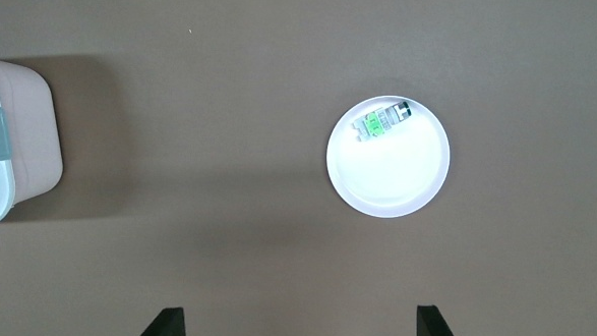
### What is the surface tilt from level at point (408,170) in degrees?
around 3 deg

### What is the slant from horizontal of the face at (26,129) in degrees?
around 80 deg

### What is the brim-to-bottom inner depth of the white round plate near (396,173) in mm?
around 15 millimeters

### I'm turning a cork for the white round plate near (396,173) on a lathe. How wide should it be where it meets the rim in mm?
around 171 millimeters

